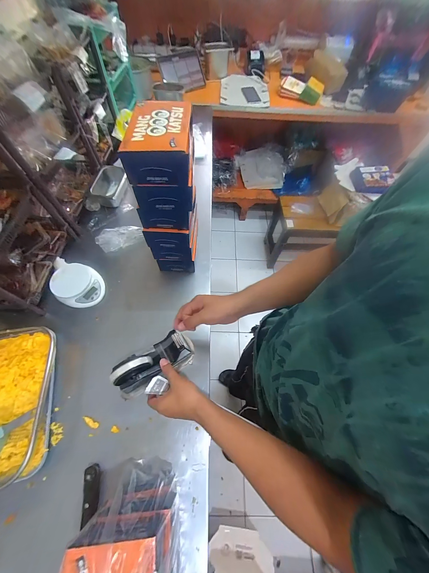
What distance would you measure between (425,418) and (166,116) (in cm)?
51.9

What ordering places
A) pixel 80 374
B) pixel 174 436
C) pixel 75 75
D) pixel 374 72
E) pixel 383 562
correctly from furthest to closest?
pixel 374 72, pixel 75 75, pixel 80 374, pixel 174 436, pixel 383 562

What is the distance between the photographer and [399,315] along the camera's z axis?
179mm

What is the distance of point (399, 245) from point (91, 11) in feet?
3.952

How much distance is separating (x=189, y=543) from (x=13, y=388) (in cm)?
45.8

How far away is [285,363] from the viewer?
1.092ft

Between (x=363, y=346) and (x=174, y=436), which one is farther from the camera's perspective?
(x=174, y=436)

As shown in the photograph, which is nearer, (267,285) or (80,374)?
(267,285)

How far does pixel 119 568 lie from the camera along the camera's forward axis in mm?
242

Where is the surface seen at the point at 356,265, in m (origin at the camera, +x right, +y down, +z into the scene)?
(0.166, -0.024, 0.242)

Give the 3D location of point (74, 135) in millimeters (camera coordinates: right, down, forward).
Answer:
(-455, -490, 670)

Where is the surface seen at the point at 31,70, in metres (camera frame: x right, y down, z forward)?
(-0.466, -0.549, 0.524)

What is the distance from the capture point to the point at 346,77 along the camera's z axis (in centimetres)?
120.9

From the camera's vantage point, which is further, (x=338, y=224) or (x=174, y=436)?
(x=338, y=224)

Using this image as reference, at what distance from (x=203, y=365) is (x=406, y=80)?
1994mm

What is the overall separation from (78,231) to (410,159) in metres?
2.109

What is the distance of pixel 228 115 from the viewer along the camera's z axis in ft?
4.022

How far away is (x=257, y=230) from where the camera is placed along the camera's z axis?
6.495ft

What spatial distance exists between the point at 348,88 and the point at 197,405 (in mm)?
1826

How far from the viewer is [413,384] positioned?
0.516 ft

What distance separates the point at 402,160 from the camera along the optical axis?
1.436m

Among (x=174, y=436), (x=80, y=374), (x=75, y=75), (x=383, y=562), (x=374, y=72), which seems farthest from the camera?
(x=374, y=72)

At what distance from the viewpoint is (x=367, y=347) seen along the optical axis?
0.202m
